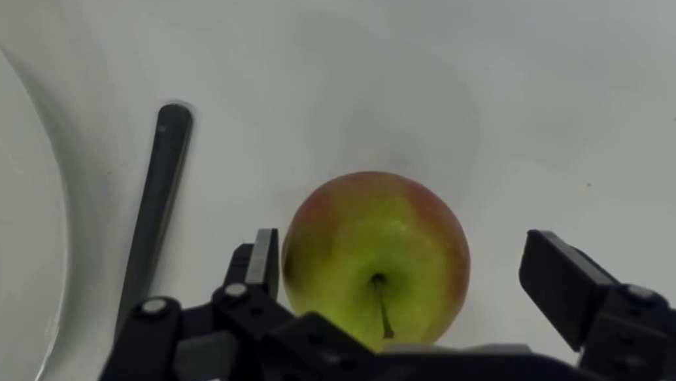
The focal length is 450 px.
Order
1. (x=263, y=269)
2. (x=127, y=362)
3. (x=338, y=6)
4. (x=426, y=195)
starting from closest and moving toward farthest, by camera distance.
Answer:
1. (x=127, y=362)
2. (x=263, y=269)
3. (x=426, y=195)
4. (x=338, y=6)

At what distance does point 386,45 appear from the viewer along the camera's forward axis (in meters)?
0.192

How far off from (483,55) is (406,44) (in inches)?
1.29

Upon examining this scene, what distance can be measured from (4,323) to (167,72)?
0.428 feet

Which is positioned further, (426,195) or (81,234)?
(81,234)

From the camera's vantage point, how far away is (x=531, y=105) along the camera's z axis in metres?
0.196

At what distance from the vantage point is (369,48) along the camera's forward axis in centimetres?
19.2

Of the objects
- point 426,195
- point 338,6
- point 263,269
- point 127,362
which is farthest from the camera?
point 338,6

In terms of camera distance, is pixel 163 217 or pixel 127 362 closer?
pixel 127 362

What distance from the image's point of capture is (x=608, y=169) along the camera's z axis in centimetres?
20.0

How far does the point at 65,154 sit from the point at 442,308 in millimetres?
174

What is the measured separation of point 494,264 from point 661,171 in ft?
0.263

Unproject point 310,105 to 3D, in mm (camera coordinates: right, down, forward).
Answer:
(-12, -37, 195)

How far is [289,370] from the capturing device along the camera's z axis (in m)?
0.087

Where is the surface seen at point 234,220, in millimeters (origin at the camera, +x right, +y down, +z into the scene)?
(-47, 14, 201)

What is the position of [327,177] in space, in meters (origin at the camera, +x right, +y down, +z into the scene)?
(-0.005, -0.006, 0.199)

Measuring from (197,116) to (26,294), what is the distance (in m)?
0.105

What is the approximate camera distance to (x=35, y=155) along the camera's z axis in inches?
6.77

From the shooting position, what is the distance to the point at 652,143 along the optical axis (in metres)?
0.199

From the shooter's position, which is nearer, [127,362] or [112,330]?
[127,362]

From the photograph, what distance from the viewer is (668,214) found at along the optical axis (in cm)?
20.3

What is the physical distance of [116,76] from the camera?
19.2cm

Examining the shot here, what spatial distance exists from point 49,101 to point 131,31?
49 millimetres
